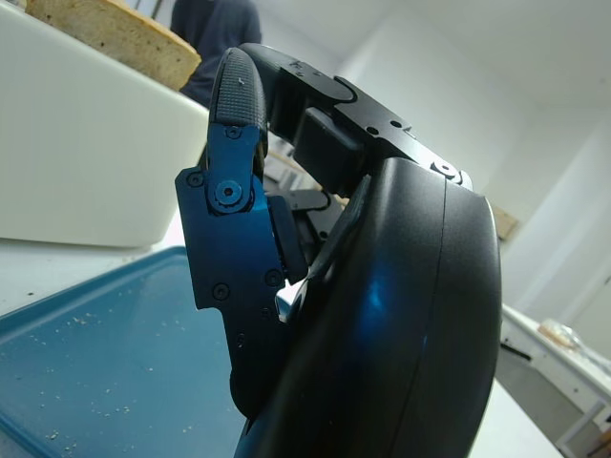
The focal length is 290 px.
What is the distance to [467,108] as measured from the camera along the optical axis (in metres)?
3.225

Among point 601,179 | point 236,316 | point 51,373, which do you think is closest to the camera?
point 236,316

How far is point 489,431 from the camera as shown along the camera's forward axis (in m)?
0.346

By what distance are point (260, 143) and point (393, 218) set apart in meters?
0.040

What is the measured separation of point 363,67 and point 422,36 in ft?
2.215

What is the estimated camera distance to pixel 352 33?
3135 millimetres

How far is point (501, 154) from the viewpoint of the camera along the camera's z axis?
3.342m

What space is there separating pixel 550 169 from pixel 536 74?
3.324 ft

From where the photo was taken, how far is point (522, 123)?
3.255 m

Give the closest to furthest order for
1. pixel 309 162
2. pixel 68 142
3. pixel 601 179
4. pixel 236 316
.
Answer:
pixel 236 316 → pixel 309 162 → pixel 68 142 → pixel 601 179

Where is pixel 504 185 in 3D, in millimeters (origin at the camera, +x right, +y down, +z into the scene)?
(2486, -482, 3441)

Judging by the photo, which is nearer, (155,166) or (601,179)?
(155,166)

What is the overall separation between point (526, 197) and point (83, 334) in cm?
411.7

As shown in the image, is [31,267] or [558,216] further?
[558,216]

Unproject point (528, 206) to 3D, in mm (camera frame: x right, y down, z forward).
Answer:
(2585, -215, 3199)

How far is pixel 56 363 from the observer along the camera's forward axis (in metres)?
0.160

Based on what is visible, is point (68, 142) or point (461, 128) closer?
point (68, 142)

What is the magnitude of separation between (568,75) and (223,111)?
3.981 m

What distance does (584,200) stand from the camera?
3060mm

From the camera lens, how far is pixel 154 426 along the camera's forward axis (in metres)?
0.159

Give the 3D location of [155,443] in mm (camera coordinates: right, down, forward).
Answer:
(-76, 117, 152)

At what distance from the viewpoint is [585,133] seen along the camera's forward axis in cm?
294.0

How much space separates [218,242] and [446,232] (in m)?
0.054
